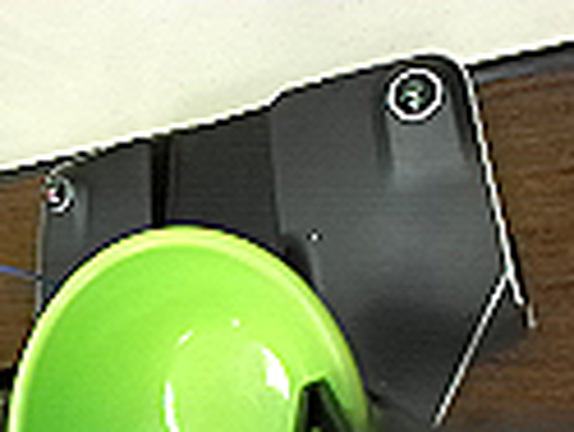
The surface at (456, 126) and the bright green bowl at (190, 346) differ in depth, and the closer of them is the bright green bowl at (190, 346).
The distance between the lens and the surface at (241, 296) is seven inches.
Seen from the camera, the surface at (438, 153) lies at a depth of seventeen inches.
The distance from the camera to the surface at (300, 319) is seven inches.
